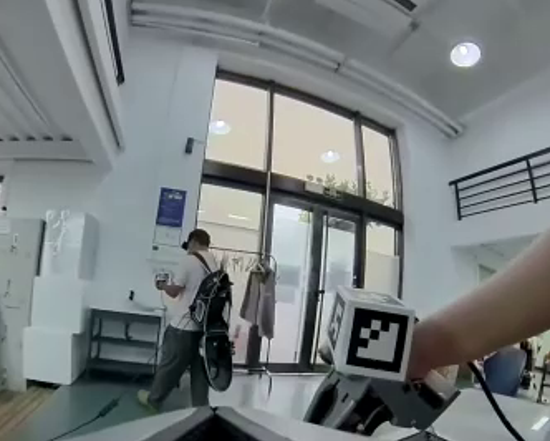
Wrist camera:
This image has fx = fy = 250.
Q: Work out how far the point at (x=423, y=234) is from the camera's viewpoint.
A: around 4.109 meters
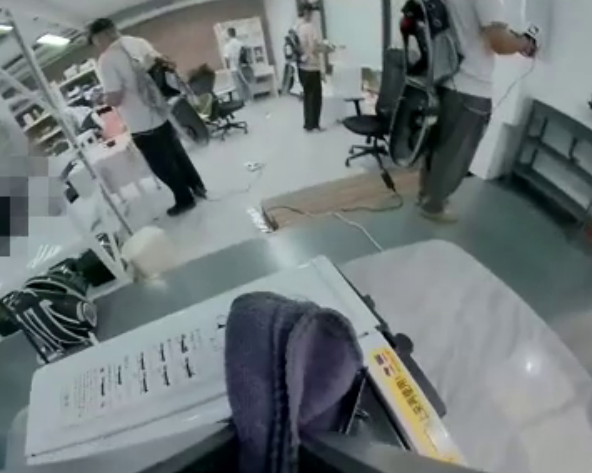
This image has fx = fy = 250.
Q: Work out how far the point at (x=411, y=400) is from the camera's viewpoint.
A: around 0.110 meters
